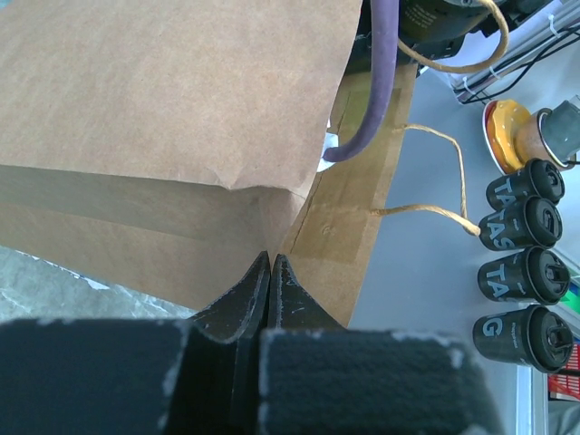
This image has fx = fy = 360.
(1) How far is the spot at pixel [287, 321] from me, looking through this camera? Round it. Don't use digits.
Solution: eight centimetres
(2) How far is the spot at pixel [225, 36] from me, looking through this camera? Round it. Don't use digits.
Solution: fifteen centimetres
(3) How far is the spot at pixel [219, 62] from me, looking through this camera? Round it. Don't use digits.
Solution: fourteen centimetres
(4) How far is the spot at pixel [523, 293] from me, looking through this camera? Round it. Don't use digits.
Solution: fifty-two centimetres
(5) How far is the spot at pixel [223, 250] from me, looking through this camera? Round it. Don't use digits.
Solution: fifteen centimetres
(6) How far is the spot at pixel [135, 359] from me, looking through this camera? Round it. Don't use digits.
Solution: three centimetres
